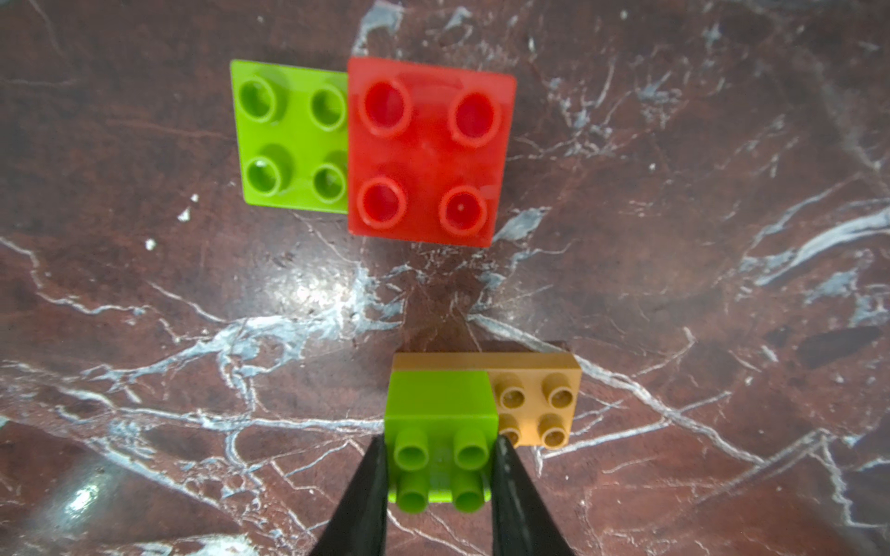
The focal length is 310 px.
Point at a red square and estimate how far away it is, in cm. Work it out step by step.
Position in the image: (431, 116)
Edges: (348, 144), (504, 163)
Size in pixels = √((504 - 348)² + (163 - 144)²) = 157 px
True size ≈ 3.1 cm
Depth = focal length × true size / size in pixels = 310 × 3.1 / 157 = 6.1 cm
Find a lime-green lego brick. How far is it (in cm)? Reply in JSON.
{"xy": [289, 101], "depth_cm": 7.5}
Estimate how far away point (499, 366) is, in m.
0.104
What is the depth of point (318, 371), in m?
0.114
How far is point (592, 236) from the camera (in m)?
0.099
